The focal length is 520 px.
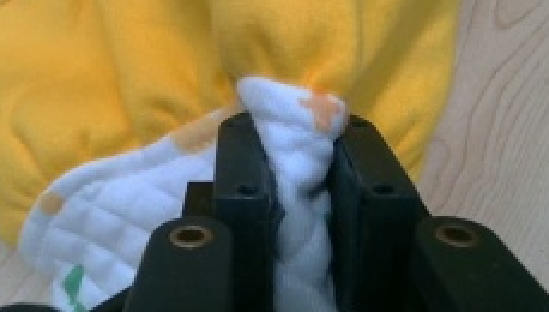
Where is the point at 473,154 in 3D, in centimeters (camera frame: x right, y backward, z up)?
(6.9, -18.6, 0.1)

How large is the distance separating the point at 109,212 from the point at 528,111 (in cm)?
15.1

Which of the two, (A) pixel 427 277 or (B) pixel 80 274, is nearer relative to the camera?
(A) pixel 427 277

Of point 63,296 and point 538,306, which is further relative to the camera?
point 63,296

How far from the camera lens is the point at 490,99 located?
0.630ft

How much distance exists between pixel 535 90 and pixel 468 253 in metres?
0.146

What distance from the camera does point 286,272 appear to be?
8.7 centimetres

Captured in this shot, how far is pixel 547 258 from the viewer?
17.8cm

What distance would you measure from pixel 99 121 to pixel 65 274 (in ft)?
0.138

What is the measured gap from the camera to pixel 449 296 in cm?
6.3

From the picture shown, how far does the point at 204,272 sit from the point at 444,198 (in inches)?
5.23

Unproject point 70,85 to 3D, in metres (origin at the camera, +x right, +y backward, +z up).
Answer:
(-0.055, -0.135, 0.019)

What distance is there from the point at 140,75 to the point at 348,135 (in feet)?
0.166

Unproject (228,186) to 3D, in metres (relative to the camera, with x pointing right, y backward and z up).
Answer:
(-0.007, -0.080, -0.004)

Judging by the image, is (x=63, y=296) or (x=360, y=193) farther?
(x=63, y=296)

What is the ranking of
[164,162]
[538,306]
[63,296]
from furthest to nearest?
[63,296] > [164,162] > [538,306]

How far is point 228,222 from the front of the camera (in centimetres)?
7.8

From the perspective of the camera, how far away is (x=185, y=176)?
0.107 metres

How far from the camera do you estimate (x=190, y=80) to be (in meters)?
0.113

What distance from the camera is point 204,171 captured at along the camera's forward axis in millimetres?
105

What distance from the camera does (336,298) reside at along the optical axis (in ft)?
0.291

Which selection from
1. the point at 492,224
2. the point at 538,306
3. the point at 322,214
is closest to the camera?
the point at 538,306
